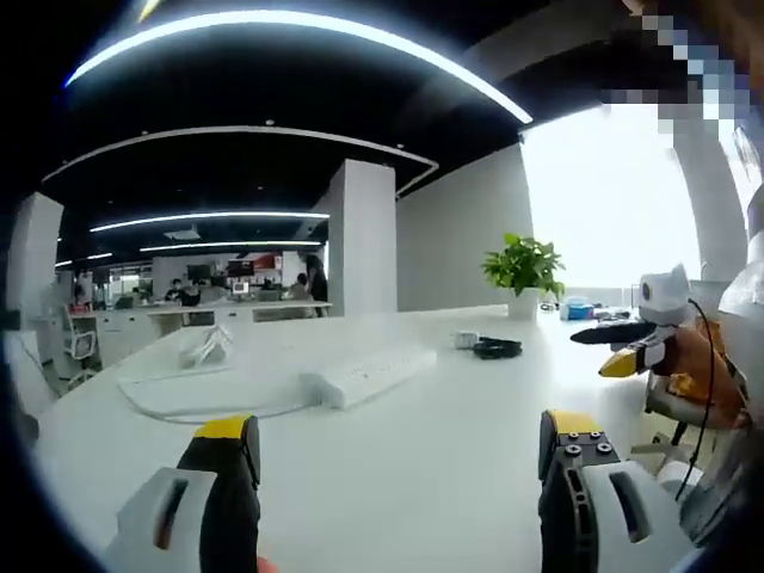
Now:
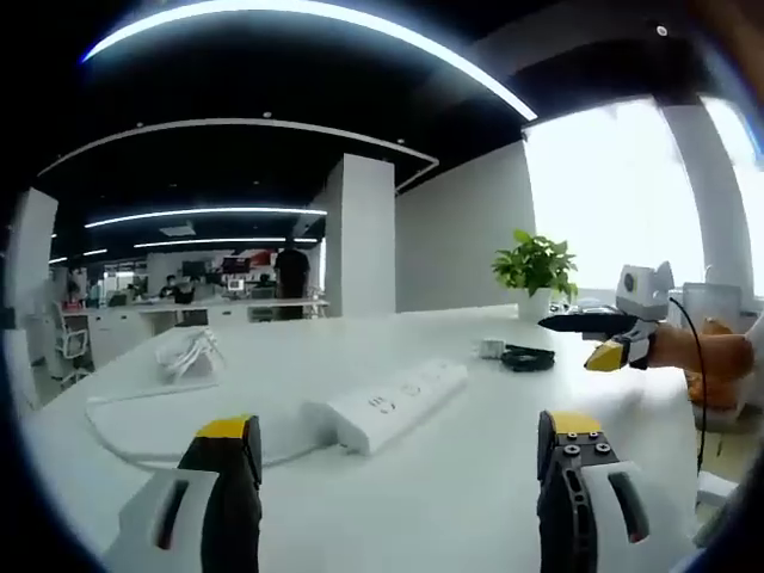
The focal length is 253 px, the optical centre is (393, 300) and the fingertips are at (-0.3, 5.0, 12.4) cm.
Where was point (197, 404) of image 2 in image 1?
[215, 382]
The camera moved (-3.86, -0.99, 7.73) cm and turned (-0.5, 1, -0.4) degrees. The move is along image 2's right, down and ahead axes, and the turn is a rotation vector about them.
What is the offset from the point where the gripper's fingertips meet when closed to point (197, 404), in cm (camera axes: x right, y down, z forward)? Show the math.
In image 1: (215, 382)
Lens distortion: too large to triangulate
Depth by eye ≈ 22.1 cm
Right of the camera ≈ -24.1 cm
Down from the camera ≈ 12.7 cm
Offset = (right, down, depth) − fingertips = (-24.1, 12.7, 22.1) − (-0.3, 5.0, 12.4) = (-23.8, 7.7, 9.7) cm
If I closed now, would that point be between the fingertips? no
